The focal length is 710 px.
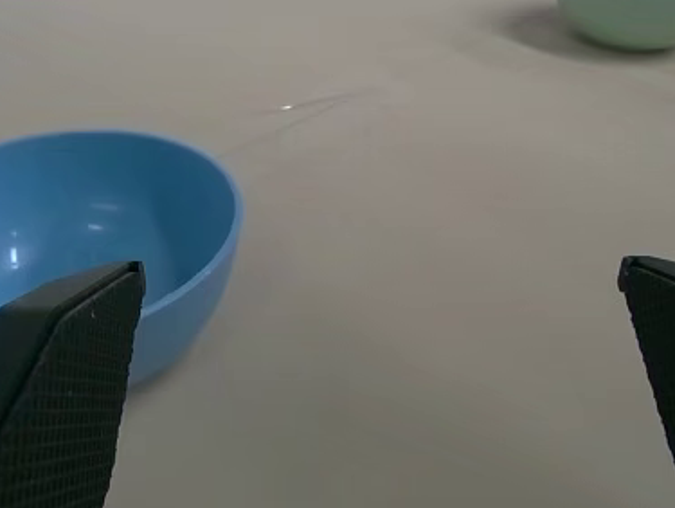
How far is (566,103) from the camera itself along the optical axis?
44.6cm

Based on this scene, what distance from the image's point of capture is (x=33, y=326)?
0.07 m

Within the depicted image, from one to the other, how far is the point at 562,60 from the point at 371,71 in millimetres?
137

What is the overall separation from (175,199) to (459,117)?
0.21 meters

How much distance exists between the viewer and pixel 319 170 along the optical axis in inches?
14.97

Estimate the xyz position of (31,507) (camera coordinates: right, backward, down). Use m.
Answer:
(-0.028, -0.066, 0.024)

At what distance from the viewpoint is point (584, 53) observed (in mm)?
510

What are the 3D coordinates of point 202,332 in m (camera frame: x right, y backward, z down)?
(-0.052, -0.271, 0.030)

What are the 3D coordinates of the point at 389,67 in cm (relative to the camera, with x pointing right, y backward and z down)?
(3.6, -49.4, -13.1)

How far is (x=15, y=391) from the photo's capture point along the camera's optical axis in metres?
0.06

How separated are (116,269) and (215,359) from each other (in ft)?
0.56

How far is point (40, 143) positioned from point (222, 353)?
0.12 meters

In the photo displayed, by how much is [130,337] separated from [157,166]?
199mm

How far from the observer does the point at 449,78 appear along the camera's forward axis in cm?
47.9

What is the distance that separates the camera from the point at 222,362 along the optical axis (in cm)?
26.1

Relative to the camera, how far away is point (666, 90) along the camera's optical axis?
459 millimetres

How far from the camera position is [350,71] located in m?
0.49
